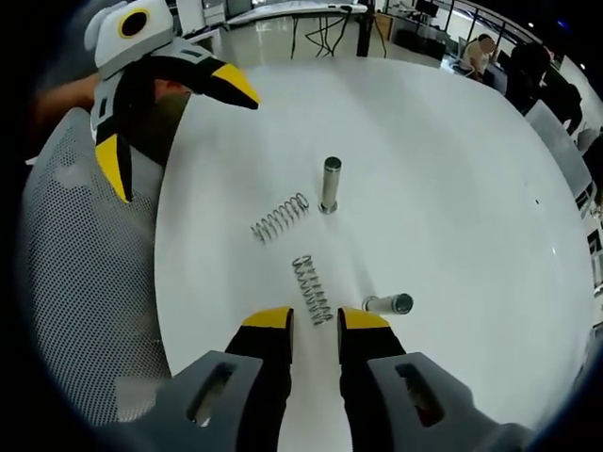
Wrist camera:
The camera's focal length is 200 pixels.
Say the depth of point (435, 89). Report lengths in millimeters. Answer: About 313 mm.
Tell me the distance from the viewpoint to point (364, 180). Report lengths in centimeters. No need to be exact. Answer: About 19 cm.
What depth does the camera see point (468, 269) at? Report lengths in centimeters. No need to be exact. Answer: About 15 cm.
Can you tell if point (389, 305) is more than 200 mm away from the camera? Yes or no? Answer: No.
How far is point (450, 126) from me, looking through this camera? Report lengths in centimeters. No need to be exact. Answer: About 25 cm.
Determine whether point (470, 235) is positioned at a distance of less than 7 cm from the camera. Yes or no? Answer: No.
